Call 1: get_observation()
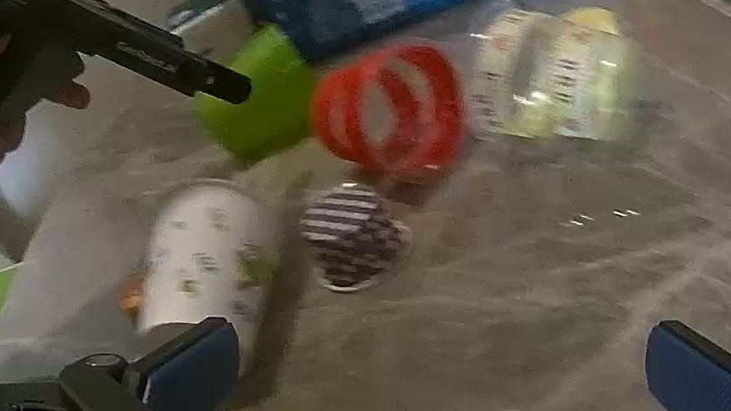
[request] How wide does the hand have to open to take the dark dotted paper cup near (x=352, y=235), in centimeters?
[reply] 4.6 centimetres.
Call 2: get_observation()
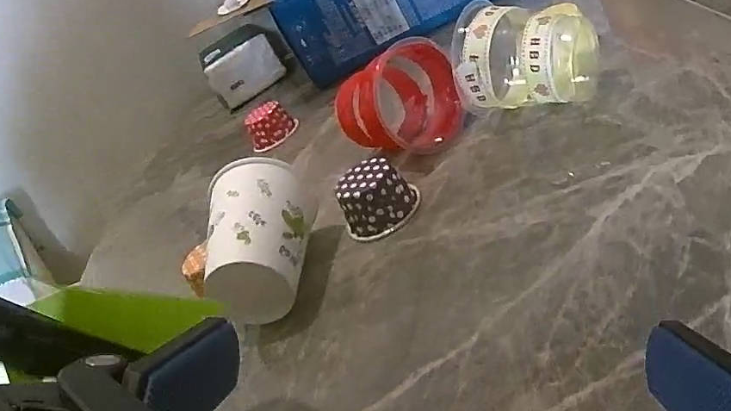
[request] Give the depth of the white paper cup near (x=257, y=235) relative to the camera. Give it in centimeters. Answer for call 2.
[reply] 34.3 centimetres.
